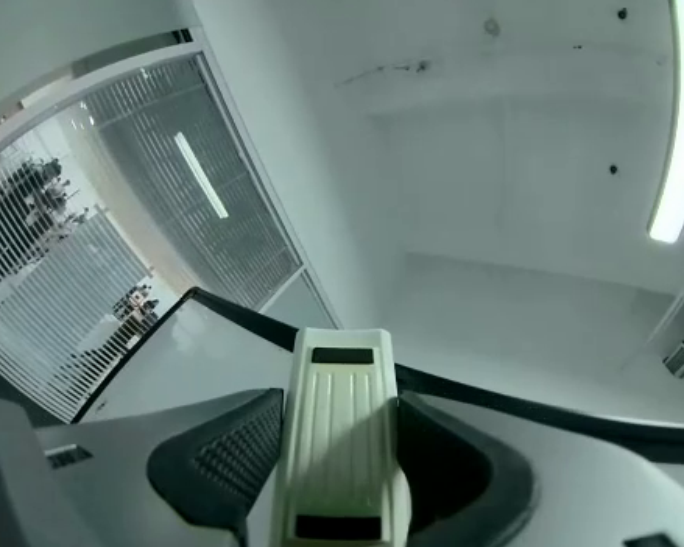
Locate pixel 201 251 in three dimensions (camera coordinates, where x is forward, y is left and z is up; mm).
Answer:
(966, 630, 100)

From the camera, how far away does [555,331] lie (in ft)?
5.02

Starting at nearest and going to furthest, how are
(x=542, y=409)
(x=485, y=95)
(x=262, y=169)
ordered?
(x=542, y=409) < (x=262, y=169) < (x=485, y=95)

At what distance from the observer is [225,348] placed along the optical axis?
204 millimetres

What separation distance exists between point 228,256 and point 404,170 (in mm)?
1655

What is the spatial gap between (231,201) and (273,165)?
0.31m

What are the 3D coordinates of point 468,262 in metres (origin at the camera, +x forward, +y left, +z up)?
(2.266, -1.312, 0.118)

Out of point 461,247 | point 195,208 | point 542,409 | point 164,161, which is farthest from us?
point 461,247

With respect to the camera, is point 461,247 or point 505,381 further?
point 461,247

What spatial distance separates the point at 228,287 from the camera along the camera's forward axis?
109.4 cm

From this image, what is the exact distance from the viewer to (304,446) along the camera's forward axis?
81mm

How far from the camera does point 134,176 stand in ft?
2.26

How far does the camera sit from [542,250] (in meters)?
1.73

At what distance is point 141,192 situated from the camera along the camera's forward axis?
72.0 centimetres

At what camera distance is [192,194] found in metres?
0.88

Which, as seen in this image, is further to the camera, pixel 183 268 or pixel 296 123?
pixel 296 123

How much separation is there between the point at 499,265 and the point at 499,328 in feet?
2.19

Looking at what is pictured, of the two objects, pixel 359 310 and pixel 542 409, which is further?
pixel 359 310

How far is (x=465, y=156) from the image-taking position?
1.62 metres

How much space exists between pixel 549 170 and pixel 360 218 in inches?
59.96

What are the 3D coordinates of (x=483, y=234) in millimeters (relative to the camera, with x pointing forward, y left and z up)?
(1977, -1319, 368)

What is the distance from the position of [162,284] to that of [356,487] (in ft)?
3.56

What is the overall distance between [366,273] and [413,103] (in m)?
1.42
